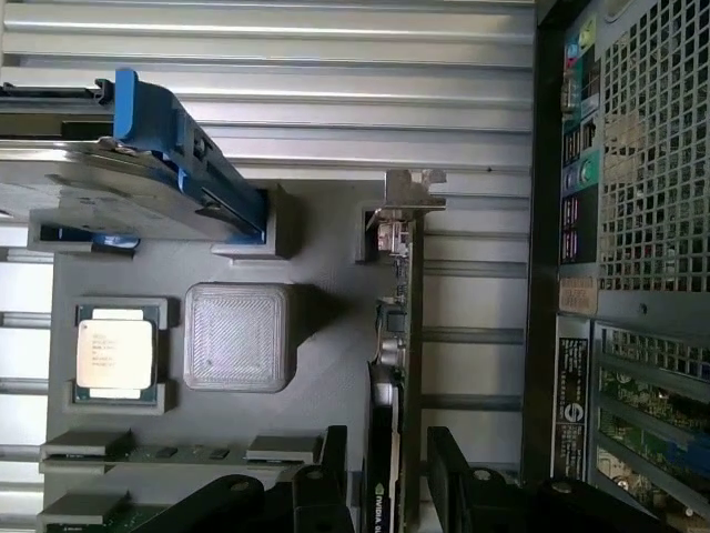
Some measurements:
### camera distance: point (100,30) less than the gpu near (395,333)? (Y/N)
N

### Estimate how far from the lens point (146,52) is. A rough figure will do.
0.27 metres

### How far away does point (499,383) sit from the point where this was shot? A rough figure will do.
0.26 metres

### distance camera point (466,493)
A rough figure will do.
0.09 metres

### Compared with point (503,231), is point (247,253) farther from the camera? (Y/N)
N

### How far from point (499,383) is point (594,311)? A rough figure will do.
0.08 metres

